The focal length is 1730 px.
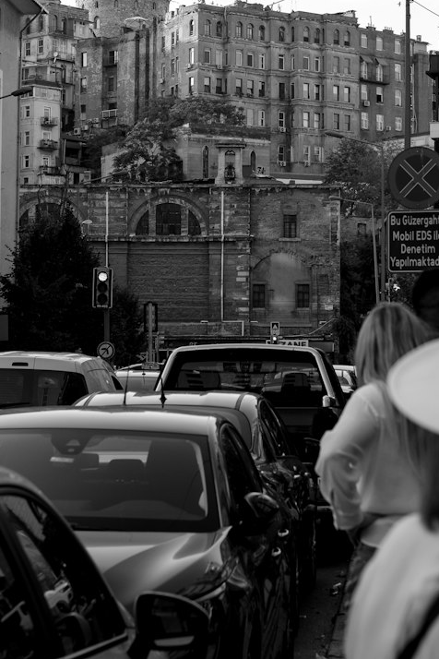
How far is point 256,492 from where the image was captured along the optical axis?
912cm

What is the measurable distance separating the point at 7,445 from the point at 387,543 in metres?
6.02

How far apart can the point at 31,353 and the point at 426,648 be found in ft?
66.2

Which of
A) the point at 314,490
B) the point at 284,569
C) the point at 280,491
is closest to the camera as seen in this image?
the point at 284,569

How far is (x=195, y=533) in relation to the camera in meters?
7.79

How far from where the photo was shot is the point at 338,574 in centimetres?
1604

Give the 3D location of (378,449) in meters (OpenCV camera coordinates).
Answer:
(0.60, 0.45, 6.50)

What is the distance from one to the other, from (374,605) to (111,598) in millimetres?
2834

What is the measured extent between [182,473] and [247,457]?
1263 millimetres

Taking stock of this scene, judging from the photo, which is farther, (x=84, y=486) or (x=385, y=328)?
(x=84, y=486)

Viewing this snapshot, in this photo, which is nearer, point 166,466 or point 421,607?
point 421,607

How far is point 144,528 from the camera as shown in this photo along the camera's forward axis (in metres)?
7.75

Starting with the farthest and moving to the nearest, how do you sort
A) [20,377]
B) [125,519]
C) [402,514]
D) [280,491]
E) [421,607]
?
[20,377] > [280,491] > [125,519] > [402,514] > [421,607]

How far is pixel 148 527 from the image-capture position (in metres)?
7.76

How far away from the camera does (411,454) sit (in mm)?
5050

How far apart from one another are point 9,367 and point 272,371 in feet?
15.4

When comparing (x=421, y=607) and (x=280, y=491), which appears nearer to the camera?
(x=421, y=607)

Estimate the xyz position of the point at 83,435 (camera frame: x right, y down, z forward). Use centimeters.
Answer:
(-66, 51, 849)

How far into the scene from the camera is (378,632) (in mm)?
2455

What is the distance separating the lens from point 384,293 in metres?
54.3

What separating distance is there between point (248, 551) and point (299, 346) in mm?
10314

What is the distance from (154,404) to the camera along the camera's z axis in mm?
11005

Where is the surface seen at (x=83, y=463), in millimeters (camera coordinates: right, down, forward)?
(-650, 640, 8338)
